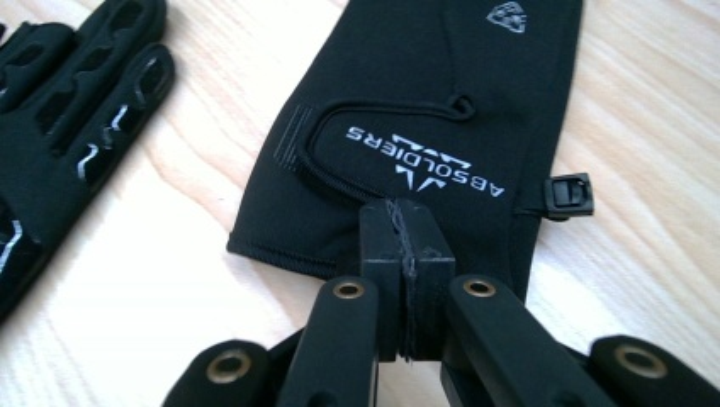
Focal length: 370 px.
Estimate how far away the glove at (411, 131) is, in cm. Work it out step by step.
Physical size ≈ 9.2 cm
Edge pixels: (286, 105), (551, 160)
Apparent size = sqrt((551 - 286)^2 + (160 - 105)^2) = 271 px
Depth = focal length * physical size / apparent size = 370 * 9.2 / 271 = 12.6 cm
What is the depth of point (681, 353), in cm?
11.3
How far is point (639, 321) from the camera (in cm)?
11.7
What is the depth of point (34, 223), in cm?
11.6
